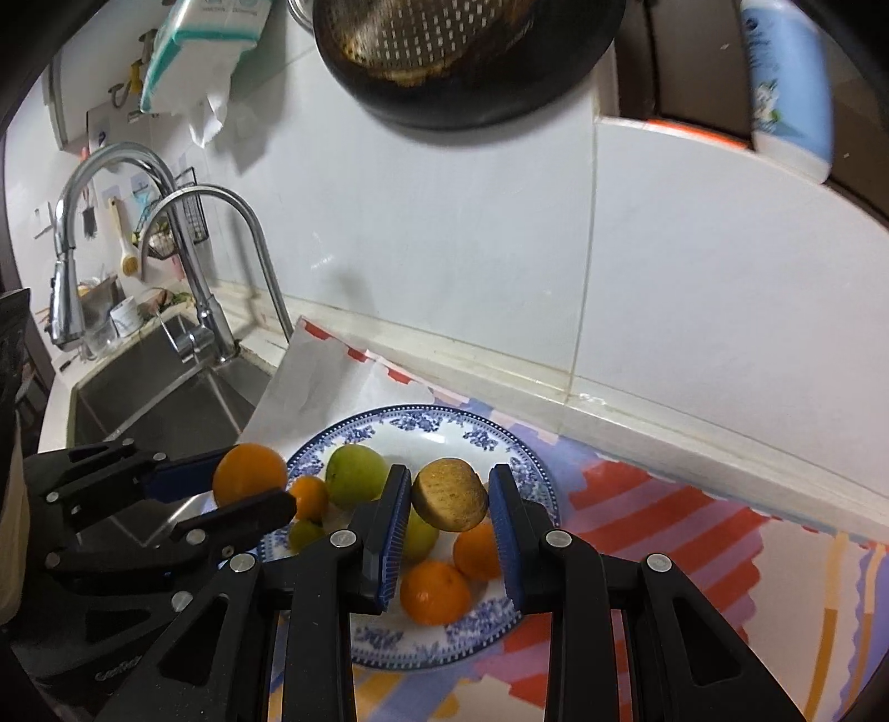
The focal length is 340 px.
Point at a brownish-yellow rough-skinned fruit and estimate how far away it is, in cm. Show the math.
Pixel: (450, 494)
Endpoints: (422, 518), (477, 474)
Span in pixels = sqrt((477 - 422)^2 + (518 - 474)^2) = 70 px
Actual span: about 2.6 cm
Depth = focal length * actual span / span in pixels = 340 * 2.6 / 70 = 12.6 cm
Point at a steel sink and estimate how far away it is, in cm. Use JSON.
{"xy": [155, 400], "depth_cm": 40.5}
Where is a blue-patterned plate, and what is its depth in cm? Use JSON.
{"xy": [522, 455], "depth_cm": 26.2}
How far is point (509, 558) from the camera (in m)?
0.081
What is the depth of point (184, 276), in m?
0.766
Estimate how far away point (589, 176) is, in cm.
16.4
